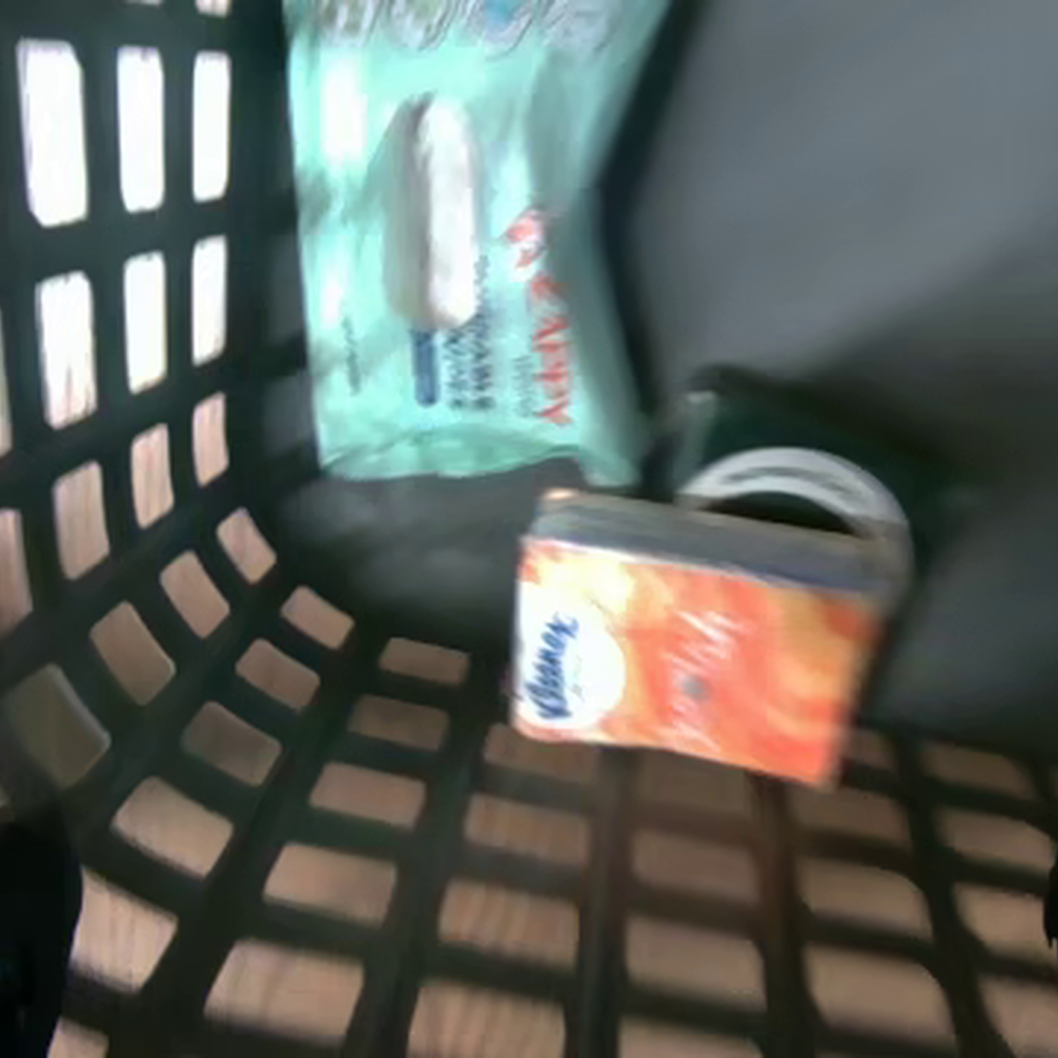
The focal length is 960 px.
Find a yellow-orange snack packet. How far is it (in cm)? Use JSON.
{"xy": [700, 615], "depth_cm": 19.9}
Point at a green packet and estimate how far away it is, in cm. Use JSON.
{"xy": [456, 92], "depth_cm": 17.5}
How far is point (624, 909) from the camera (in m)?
0.184
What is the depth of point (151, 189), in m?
0.175
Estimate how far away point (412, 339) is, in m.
0.198
